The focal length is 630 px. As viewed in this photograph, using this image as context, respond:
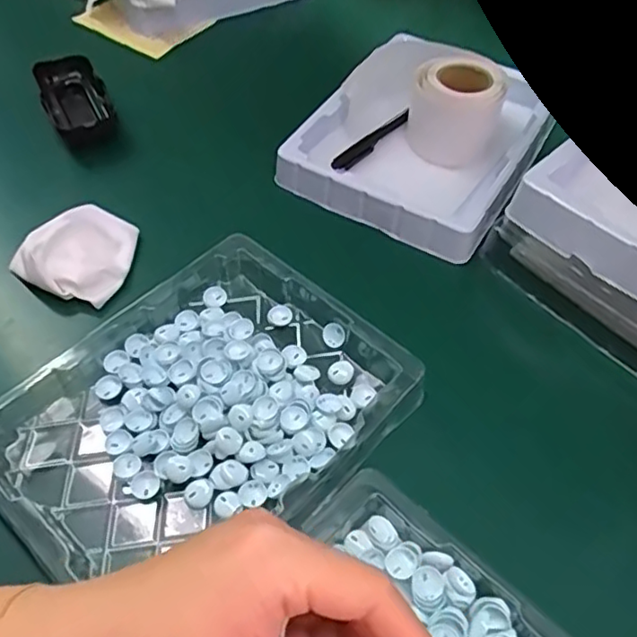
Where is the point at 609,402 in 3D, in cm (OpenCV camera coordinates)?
(19.5, 5.6, 42.1)

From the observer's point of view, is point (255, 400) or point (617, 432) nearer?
point (255, 400)

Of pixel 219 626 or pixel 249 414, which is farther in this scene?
pixel 249 414

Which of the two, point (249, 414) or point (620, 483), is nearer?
point (249, 414)

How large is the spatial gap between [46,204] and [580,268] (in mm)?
415

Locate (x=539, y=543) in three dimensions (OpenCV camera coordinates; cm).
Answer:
(15.1, 15.3, 42.8)

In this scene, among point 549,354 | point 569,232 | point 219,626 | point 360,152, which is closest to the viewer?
point 219,626

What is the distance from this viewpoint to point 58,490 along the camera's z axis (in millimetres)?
350

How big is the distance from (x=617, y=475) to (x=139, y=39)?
0.58 m

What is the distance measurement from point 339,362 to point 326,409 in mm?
40

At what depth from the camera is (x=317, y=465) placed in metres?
0.36

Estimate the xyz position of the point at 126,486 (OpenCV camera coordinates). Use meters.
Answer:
(-0.106, 0.093, 0.344)

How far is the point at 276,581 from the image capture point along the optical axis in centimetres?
19.0

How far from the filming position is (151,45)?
63.3 cm

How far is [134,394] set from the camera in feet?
1.24

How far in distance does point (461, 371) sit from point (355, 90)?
24.9cm

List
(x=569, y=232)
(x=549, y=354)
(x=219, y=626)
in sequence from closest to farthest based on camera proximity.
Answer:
1. (x=219, y=626)
2. (x=569, y=232)
3. (x=549, y=354)

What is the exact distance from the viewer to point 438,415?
470mm

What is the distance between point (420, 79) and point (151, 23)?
298 mm

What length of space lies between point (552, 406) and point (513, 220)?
0.434 ft

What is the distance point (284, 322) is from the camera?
42.1 cm

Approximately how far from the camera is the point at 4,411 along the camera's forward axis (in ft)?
1.19

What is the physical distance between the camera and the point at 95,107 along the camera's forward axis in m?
0.57
